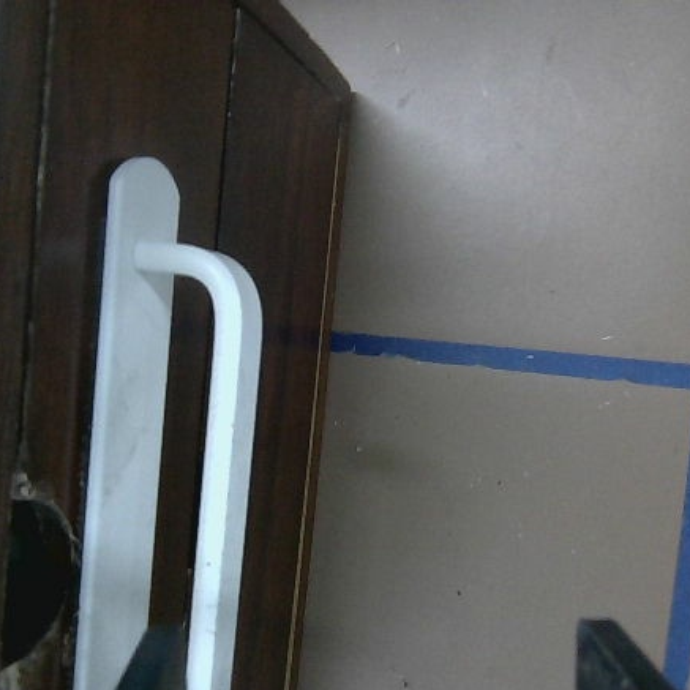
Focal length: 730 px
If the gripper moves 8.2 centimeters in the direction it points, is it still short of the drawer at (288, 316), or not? Yes
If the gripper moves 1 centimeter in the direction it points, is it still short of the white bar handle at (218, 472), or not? Yes
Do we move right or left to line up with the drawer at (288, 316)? Going by the photo, left.
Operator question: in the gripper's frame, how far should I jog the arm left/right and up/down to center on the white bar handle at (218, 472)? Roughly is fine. Shift 0.04 meters to the left and 0.03 meters up.
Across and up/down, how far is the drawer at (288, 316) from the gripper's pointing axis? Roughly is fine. Aligning the claw with the drawer at (288, 316) in the tool frame takes 0.03 meters to the left and 0.07 meters up.
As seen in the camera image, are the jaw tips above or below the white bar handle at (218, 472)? In the camera image, the jaw tips are below the white bar handle at (218, 472).
